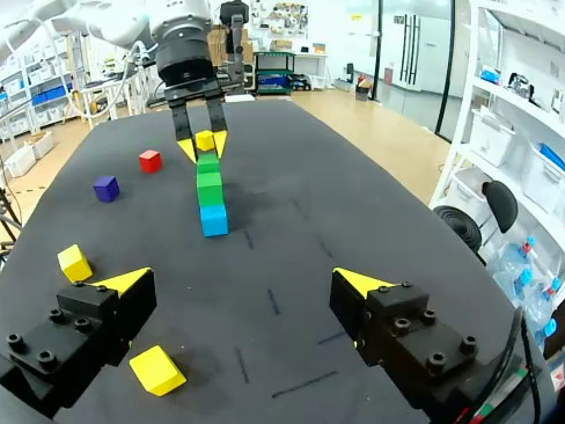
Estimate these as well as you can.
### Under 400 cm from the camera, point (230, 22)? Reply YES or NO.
YES.

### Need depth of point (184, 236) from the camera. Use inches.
11.3

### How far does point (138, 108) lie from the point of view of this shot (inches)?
100.6

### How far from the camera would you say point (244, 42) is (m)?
3.115

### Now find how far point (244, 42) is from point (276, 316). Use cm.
401.6

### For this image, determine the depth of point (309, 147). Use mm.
504

